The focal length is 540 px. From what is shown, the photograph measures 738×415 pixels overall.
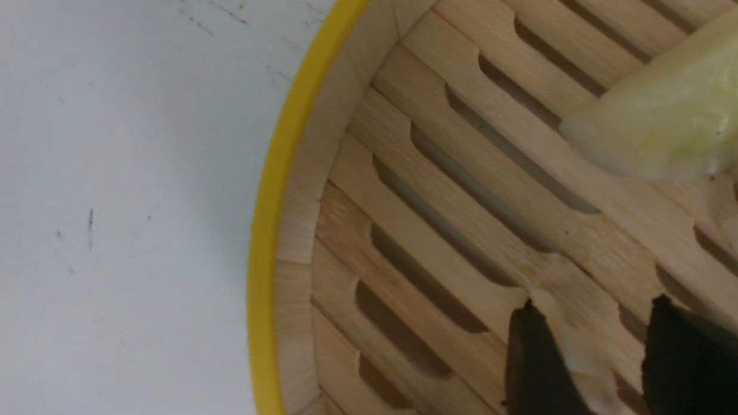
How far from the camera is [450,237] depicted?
150 millimetres

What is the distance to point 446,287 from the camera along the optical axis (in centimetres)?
14.7

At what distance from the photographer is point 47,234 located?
0.563 feet

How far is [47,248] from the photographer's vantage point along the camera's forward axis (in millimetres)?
171

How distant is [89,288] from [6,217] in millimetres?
38

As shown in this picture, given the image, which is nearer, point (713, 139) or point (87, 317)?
point (713, 139)

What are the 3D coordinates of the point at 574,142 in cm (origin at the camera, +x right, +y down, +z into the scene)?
(5.4, -1.7, 14.3)

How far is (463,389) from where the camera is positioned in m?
0.139

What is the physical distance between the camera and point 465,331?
0.470ft

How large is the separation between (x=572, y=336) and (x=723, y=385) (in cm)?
4.4

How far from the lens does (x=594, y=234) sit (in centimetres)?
13.8

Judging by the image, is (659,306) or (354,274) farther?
(354,274)

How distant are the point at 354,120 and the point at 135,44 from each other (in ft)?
0.257

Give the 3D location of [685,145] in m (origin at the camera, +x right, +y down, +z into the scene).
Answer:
(0.074, -0.014, 0.126)

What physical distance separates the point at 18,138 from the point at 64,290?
0.172 feet

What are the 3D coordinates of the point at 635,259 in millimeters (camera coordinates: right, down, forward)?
(66, 13, 133)

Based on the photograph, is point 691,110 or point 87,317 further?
point 87,317

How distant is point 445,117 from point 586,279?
58 mm

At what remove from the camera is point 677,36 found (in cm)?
13.7

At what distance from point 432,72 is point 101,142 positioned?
0.347 feet

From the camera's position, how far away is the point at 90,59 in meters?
0.178
